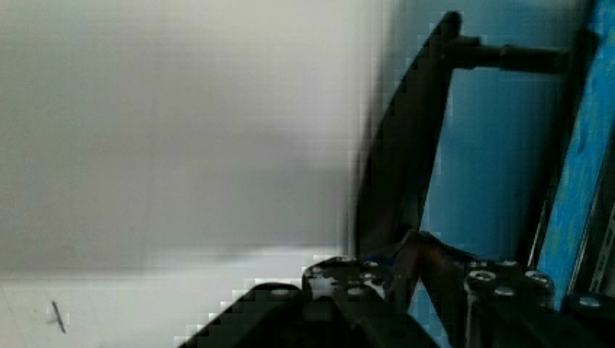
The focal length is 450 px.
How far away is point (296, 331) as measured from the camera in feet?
0.327

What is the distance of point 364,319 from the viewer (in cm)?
9.0

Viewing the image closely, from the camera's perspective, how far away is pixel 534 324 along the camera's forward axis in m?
0.094

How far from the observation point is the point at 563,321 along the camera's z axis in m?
0.088

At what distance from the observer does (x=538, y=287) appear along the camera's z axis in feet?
0.376

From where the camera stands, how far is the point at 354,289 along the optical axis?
0.367 ft

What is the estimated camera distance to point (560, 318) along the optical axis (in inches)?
3.51

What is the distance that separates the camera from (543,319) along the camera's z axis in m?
0.092
